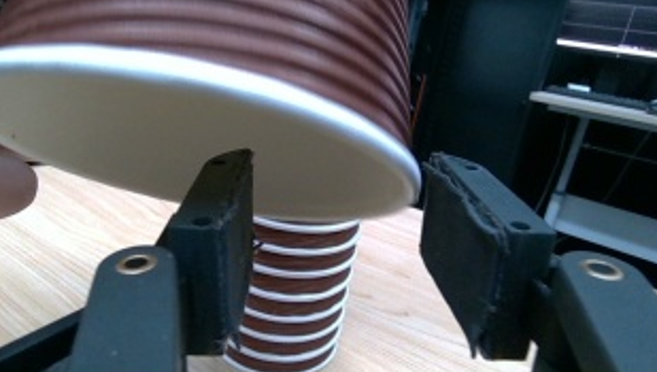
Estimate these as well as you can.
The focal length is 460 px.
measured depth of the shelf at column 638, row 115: 1285 mm
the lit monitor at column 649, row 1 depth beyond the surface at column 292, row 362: 1242 mm
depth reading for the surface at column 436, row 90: 1974 mm
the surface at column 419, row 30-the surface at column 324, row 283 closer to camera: the surface at column 324, row 283
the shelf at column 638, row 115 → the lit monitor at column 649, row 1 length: 509 mm
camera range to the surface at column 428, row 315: 377 mm
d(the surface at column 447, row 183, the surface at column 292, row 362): 217 mm
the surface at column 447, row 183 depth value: 99 mm
